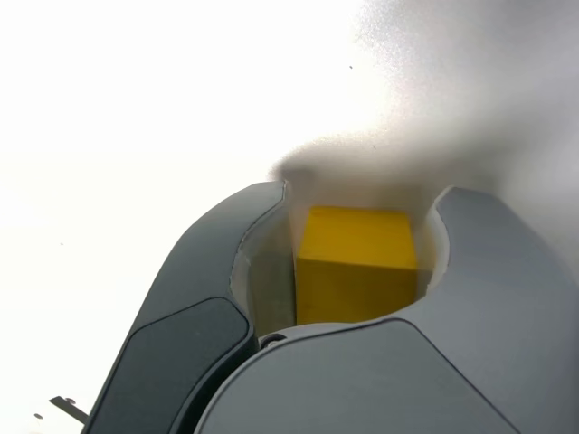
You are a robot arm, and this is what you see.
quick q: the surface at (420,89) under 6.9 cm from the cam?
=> no
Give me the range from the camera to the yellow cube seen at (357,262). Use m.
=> 0.117 m
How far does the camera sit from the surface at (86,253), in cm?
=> 19.8 cm
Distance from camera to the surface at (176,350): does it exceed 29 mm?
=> yes
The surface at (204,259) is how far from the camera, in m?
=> 0.086 m
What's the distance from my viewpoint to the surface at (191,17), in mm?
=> 122 mm
